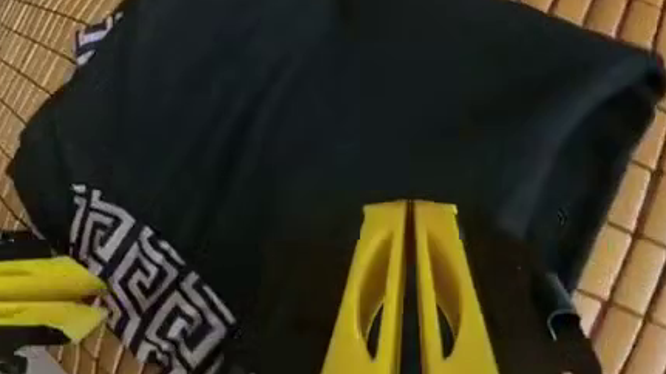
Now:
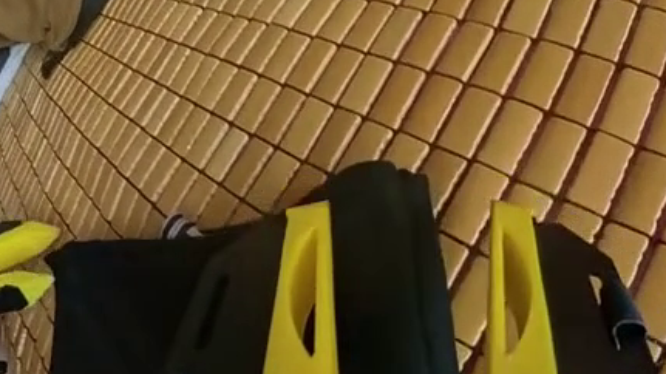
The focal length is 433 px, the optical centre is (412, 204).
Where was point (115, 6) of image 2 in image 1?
out of view
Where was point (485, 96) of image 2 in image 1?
out of view
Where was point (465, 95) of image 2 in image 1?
out of view
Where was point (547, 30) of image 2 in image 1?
out of view
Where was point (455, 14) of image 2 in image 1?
out of view
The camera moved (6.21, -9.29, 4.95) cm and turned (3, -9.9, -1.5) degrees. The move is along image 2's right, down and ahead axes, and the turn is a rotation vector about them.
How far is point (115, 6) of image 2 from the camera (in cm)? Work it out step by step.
Same point in image 1: out of view, so can't triangulate
Depth ≈ 39.2 cm
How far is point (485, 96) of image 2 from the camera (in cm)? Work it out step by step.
Same point in image 1: out of view, so can't triangulate
Depth ≈ 20.8 cm
